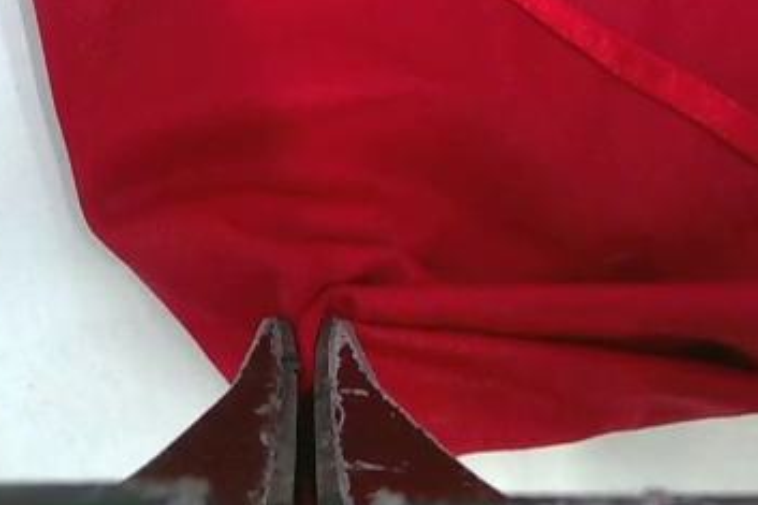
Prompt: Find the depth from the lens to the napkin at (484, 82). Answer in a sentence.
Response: From the viewpoint of this photo, the napkin at (484, 82) is 18.0 centimeters away.

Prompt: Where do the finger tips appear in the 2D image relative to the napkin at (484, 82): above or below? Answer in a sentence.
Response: In the 2D image, the finger tips are below the napkin at (484, 82).

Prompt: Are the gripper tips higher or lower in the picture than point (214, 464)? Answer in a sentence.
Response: In the picture, the gripper tips appear higher than point (214, 464).

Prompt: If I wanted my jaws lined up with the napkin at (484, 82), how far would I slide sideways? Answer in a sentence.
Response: The lateral offset of the napkin at (484, 82) from the gripper fingertips is 3.8 centimeters to the right.

